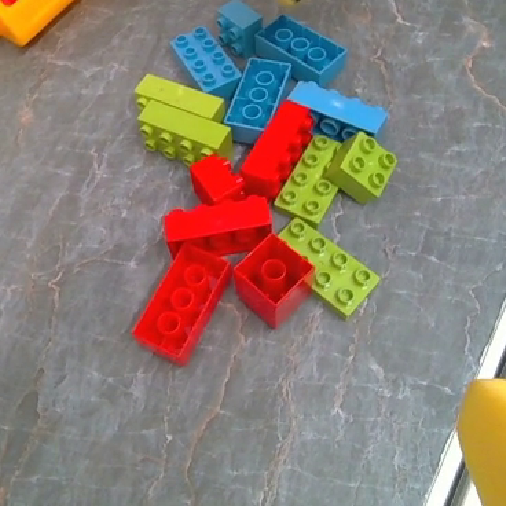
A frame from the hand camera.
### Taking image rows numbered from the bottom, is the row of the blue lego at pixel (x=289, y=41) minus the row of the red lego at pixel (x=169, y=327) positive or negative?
positive

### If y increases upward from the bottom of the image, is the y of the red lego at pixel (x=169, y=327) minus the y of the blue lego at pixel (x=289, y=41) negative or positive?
negative

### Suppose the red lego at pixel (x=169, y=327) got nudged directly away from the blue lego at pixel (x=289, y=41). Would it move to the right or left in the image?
left

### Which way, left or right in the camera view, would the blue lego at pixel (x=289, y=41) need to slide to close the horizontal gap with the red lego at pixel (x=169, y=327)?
left

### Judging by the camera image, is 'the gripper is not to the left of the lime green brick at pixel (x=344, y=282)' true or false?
false

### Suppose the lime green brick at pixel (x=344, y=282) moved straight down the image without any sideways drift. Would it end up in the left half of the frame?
no

